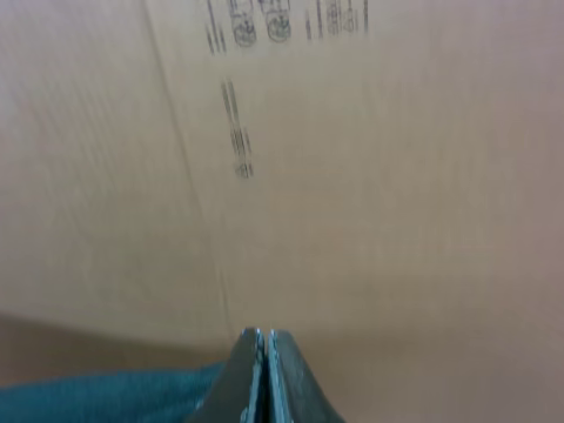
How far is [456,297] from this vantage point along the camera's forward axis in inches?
13.52

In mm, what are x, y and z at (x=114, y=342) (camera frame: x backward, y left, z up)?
(-460, 207, -162)

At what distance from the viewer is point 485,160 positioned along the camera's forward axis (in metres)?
0.276

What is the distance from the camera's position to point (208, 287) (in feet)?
1.257

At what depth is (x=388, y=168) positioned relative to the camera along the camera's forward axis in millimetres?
289

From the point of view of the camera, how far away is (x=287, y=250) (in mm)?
343

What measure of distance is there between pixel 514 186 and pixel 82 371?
21.53 inches

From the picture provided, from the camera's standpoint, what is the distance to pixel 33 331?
47.8 centimetres

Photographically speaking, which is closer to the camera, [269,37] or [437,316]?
[269,37]

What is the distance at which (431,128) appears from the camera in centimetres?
27.0

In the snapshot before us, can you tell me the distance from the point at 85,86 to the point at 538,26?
12.20 inches

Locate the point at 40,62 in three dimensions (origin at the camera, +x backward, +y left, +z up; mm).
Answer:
(-283, 186, 115)

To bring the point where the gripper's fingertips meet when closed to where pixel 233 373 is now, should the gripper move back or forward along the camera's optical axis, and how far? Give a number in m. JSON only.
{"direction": "back", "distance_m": 0.027}

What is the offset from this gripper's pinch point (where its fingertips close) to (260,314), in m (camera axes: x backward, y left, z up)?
(-0.297, 0.018, -0.071)

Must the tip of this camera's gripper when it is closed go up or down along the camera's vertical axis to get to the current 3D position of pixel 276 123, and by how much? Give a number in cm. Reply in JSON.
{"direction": "up", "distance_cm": 9.9}

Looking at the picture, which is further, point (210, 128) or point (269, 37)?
point (210, 128)

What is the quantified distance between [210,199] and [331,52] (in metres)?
0.152

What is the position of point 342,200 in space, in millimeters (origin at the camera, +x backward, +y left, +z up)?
(-308, -48, 9)

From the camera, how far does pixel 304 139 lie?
11.24 inches

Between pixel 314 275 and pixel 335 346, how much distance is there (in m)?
0.098

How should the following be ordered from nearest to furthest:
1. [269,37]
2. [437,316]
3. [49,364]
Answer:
[269,37] < [437,316] < [49,364]

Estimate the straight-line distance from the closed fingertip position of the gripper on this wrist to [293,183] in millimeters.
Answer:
220

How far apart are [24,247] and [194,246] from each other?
7.87 inches

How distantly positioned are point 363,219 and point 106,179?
0.739ft

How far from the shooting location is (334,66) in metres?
0.256

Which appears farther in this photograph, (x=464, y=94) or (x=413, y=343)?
(x=413, y=343)

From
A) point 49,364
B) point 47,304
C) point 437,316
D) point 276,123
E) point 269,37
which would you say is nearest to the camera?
point 269,37
